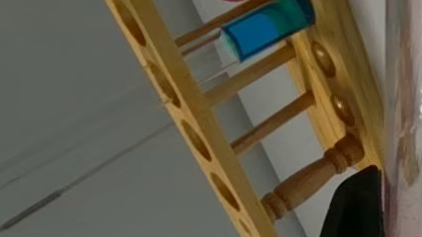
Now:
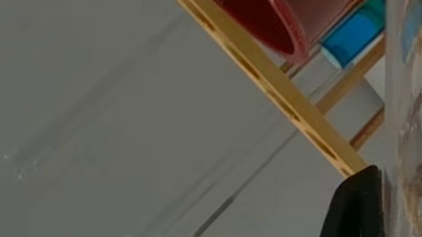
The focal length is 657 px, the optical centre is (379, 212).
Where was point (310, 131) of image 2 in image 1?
[190, 122]
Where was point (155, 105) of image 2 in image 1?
out of view
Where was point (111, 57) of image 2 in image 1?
out of view
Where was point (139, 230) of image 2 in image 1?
out of view
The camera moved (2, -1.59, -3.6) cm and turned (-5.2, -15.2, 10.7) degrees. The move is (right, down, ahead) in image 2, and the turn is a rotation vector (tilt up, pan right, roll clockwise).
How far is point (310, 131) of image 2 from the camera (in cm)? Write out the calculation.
Match in image 1: (190, 122)
Lens distortion: small
With the camera's turn undone = (190, 122) rotated by (5.2, 15.2, -10.7) degrees = (349, 85)
Disparity in y = 85 - 131 = -46 px
Pixels from centre = 85 - 212 = -127 px
Depth = (focal length · move down - pixels from centre · move ahead) / disparity = (657 · (-1.59) - (-127) · (-3.6)) / (-46) = (-1044.63 - 457.2) / (-46) = -1501.83 / (-46) = 32.6 cm
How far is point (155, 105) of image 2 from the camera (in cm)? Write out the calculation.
Match in image 1: out of view, so can't triangulate
Estimated depth ≈ 51.4 cm
